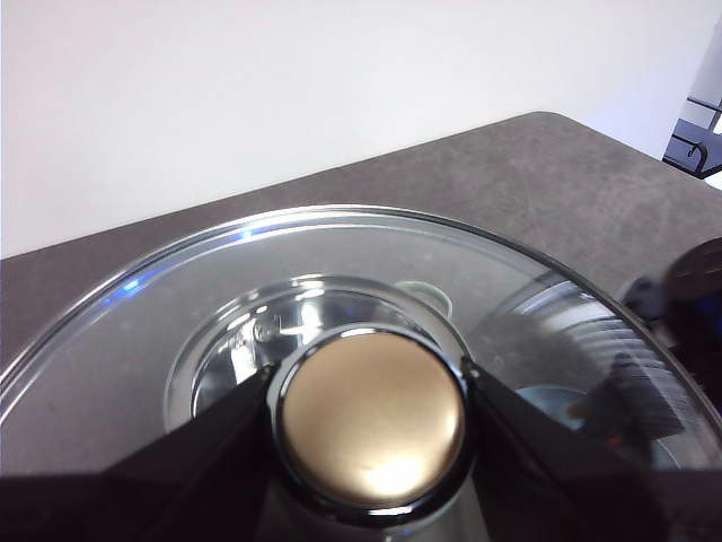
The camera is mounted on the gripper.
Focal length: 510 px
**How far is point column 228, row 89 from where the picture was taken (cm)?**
75.8 cm.

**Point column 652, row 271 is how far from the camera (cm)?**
72.5 cm.

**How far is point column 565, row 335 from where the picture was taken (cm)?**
20.0 cm.

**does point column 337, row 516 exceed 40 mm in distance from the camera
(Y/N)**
Y.

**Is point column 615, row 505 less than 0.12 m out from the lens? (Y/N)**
Y.

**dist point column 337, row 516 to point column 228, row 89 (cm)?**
76.5 cm.

